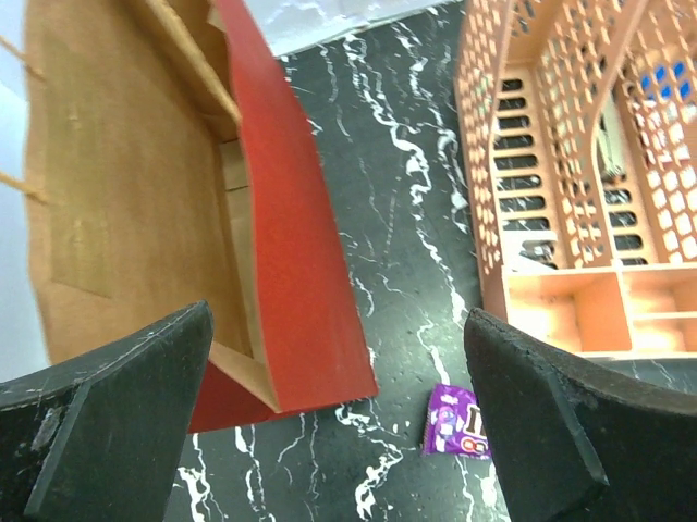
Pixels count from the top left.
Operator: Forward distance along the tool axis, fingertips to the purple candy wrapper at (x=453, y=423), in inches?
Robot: 1.8 inches in the pointing direction.
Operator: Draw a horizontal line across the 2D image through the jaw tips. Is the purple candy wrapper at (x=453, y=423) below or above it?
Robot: The purple candy wrapper at (x=453, y=423) appears below the jaw tips in the 2D image.
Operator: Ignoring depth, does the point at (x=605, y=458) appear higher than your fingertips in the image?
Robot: No.
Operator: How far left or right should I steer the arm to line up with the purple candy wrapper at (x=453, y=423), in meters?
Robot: Roughly 0.096 meters right.
